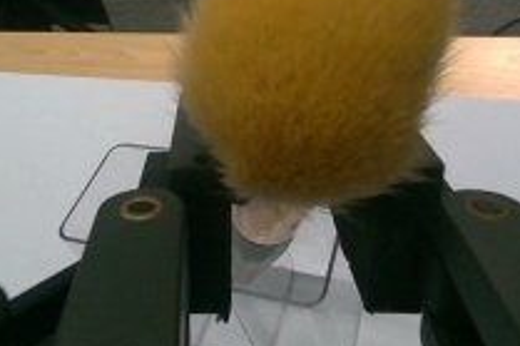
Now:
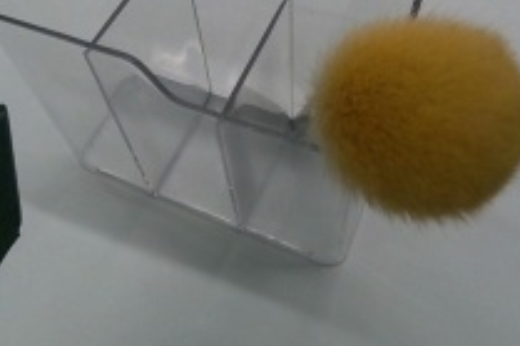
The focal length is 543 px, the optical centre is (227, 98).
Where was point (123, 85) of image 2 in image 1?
hidden
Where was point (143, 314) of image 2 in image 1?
out of view
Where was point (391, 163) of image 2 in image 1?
moved
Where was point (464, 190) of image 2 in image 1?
moved
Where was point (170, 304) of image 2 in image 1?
out of view
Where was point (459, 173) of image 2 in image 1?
moved
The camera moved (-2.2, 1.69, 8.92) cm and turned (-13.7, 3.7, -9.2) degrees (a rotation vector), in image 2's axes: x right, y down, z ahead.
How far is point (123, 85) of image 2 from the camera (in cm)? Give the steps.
Match in image 1: hidden, so can't triangulate
Depth ≈ 16.2 cm
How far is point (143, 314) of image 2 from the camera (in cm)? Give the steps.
Match in image 1: out of view, so can't triangulate
Depth ≈ 20.8 cm
